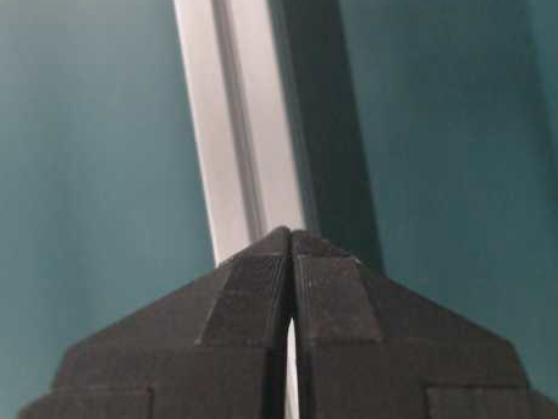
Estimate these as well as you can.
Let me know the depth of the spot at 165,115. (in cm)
Around 29.8 centimeters.
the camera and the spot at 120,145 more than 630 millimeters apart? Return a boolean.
false
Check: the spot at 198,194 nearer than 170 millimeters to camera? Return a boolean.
false
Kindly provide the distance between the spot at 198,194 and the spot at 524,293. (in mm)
About 123 millimeters.
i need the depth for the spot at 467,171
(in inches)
That's 11.1 inches.
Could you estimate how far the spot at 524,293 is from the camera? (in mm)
Maybe 278 millimeters.
